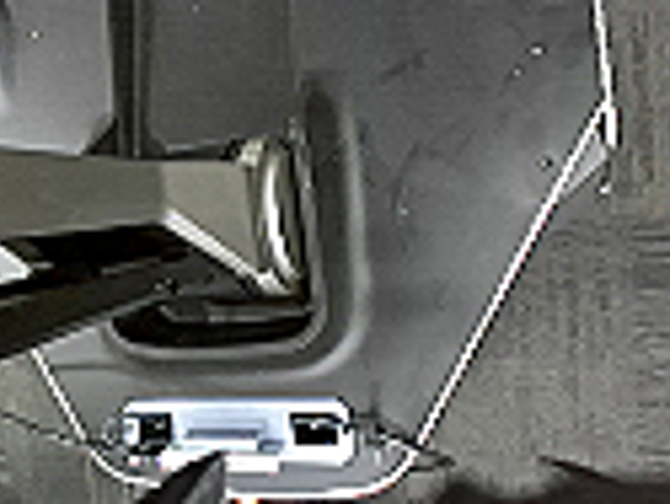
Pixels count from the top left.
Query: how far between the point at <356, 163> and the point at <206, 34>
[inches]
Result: It's about 9 inches.
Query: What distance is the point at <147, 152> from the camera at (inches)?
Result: Its depth is about 18 inches.
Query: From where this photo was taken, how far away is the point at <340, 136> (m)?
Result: Estimated at 0.40 meters.
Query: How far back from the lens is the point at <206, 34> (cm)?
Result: About 46 centimeters from the camera.
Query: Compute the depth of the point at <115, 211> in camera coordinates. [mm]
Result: The camera is 220 millimeters from the point at <115, 211>.
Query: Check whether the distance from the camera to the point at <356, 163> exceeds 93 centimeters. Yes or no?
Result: no
